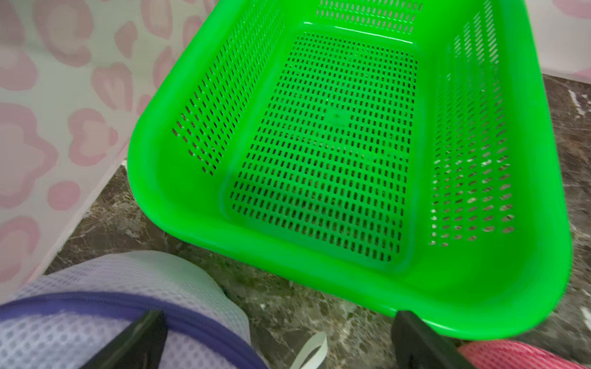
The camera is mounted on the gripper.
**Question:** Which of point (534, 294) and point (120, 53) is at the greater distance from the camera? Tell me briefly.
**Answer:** Probably point (120, 53).

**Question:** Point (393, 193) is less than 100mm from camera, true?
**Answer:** No

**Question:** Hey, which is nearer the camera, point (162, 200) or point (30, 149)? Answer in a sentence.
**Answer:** It's point (162, 200).

